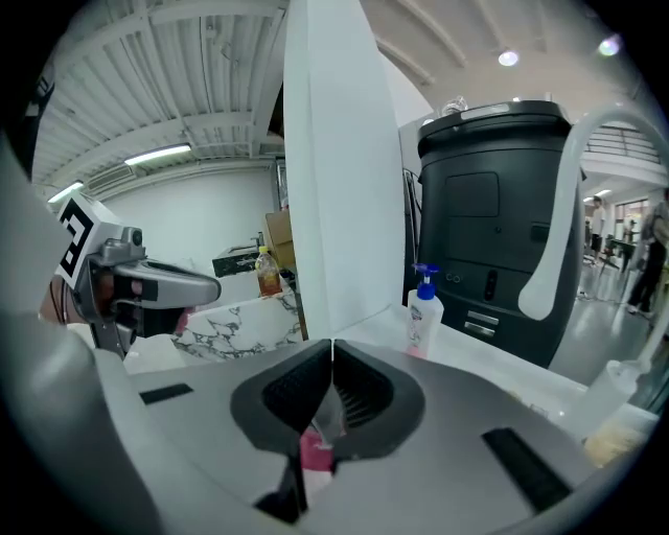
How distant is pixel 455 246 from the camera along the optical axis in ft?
1.351

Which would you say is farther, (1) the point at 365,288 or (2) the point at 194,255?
(2) the point at 194,255

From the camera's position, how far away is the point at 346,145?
262 mm

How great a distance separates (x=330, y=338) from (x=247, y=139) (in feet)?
11.473

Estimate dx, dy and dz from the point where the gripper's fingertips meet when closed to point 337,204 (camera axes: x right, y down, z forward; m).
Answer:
(0.007, -0.163, 0.171)

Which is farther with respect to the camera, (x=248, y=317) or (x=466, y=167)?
(x=248, y=317)

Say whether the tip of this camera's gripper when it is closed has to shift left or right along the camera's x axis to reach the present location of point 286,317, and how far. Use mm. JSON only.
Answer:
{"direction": "left", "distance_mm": 171}

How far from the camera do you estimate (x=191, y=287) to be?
0.114 meters

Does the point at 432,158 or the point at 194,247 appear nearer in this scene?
the point at 432,158

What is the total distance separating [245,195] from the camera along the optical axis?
119.32 inches

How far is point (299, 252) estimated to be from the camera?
41.7 cm

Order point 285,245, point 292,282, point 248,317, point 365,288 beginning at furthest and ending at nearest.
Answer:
point 292,282
point 285,245
point 248,317
point 365,288

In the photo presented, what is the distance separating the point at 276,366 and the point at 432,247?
1.827ft

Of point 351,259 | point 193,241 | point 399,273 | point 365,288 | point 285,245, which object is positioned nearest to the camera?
point 351,259

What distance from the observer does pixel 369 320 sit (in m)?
0.363

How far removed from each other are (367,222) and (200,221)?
3862 millimetres

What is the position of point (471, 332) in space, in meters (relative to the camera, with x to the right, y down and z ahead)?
(0.425, 0.215, 0.384)

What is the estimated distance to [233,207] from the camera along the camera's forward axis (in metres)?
2.962

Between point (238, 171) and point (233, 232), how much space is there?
4.495 ft

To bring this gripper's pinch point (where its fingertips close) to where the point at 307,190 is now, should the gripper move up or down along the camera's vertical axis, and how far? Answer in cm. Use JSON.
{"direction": "up", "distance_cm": 19.5}

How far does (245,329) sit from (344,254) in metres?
0.432

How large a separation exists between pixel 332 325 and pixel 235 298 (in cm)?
73.1

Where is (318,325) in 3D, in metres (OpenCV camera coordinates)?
(-0.048, 0.159, 0.394)

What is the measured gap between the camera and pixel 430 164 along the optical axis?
1.403 ft

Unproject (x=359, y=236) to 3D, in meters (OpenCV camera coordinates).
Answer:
(0.045, -0.057, 0.315)

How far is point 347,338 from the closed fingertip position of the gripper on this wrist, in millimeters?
234

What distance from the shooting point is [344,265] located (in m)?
0.311
